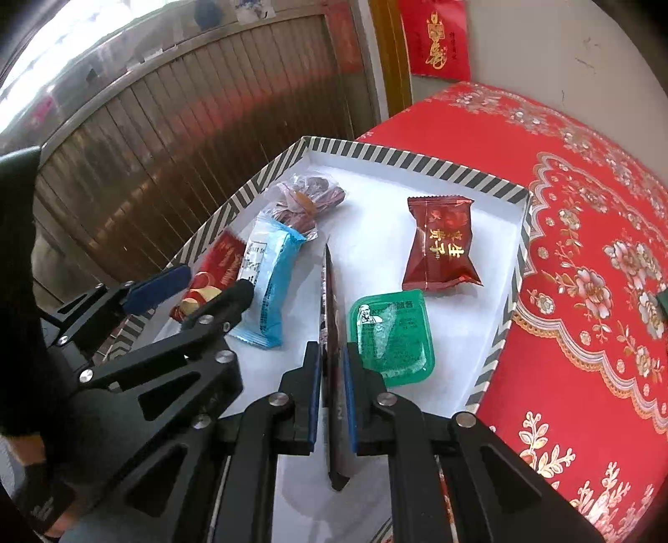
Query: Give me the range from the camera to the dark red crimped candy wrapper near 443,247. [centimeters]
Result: approximately 14.4 cm
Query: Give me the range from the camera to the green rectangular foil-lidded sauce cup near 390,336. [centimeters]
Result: approximately 13.1 cm
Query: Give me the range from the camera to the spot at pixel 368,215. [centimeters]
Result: approximately 20.5 cm
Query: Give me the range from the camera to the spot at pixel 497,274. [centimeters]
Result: approximately 15.2 cm
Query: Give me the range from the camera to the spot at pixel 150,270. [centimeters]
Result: approximately 36.5 cm
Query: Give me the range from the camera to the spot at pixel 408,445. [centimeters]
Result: approximately 5.6 cm
